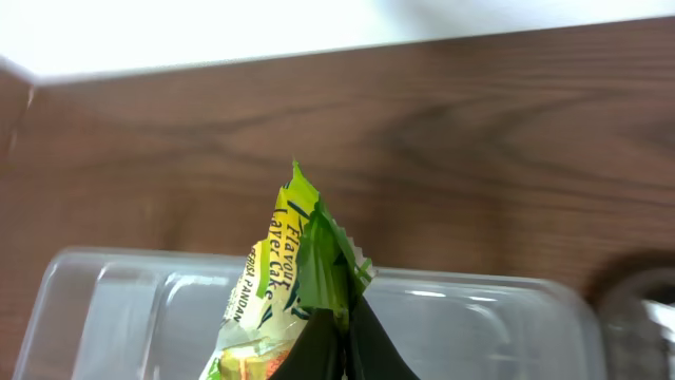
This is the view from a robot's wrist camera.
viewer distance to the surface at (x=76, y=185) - 41 centimetres.
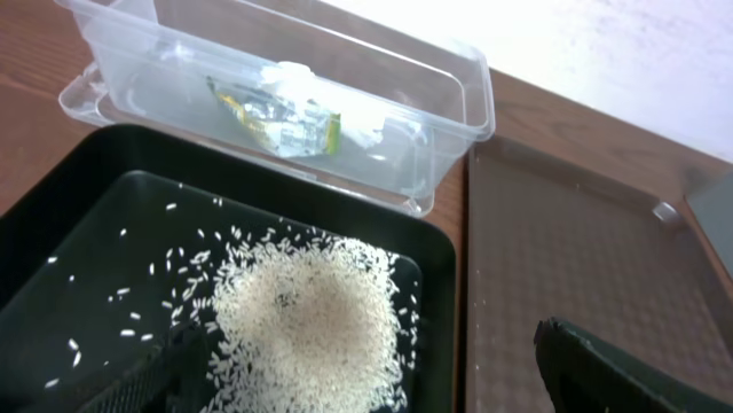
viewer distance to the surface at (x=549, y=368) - 9 centimetres.
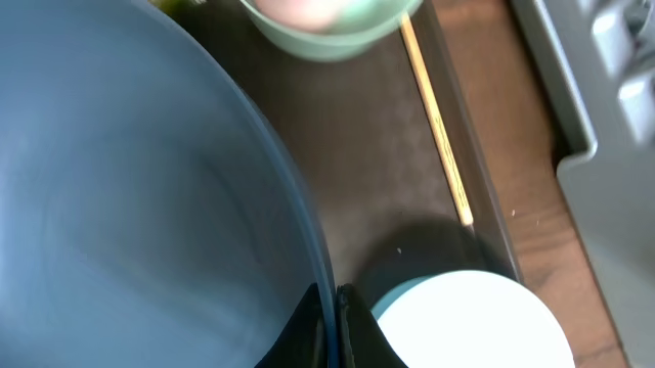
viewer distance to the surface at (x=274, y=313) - 12 centimetres.
